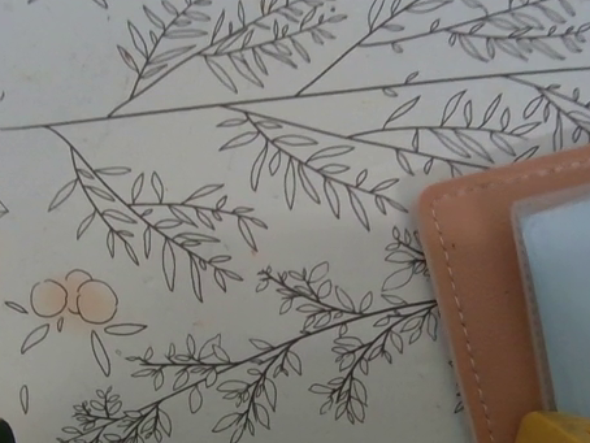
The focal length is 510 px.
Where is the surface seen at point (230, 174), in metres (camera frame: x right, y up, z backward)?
(-0.014, 0.010, -0.107)

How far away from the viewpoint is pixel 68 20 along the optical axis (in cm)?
11.0

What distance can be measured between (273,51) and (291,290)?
0.164ft

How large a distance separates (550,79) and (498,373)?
0.195ft

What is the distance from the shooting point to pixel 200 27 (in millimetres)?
110

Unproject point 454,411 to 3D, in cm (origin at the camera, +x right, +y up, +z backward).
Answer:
(3.1, -3.8, -10.1)

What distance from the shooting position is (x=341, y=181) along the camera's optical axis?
0.349ft

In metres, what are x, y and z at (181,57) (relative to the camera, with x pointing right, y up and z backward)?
(-0.024, 0.035, -0.109)

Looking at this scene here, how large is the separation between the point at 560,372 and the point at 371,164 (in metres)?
0.05

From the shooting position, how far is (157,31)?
11.0 cm

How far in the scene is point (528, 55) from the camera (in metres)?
0.11

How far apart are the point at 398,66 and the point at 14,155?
0.08 meters

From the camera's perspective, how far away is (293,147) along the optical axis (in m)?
0.11

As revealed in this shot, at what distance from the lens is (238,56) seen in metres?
0.11

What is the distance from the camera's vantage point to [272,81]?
4.28 inches

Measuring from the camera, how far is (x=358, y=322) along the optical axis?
0.10 metres

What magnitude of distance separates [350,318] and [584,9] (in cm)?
7.8

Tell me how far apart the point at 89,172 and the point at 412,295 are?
72 mm
